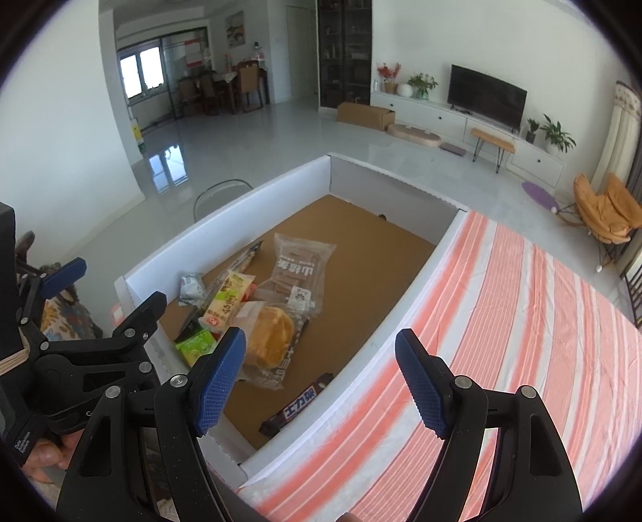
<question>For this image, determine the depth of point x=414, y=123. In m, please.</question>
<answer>approximately 2.309 m</answer>
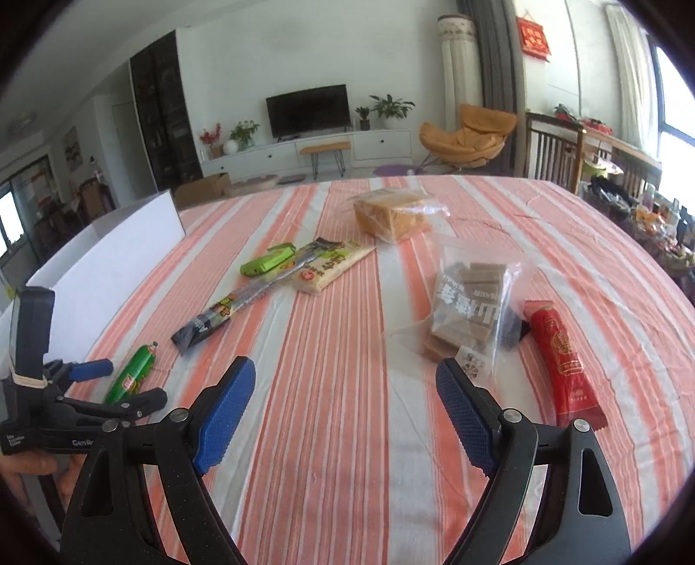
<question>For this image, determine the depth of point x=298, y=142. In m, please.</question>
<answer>approximately 2.434 m</answer>
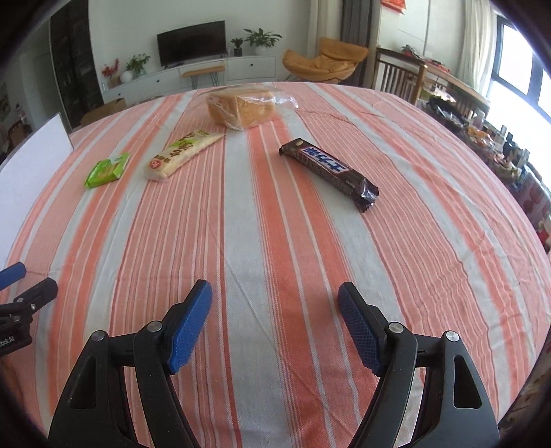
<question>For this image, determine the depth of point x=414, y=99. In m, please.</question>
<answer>approximately 1.237 m</answer>
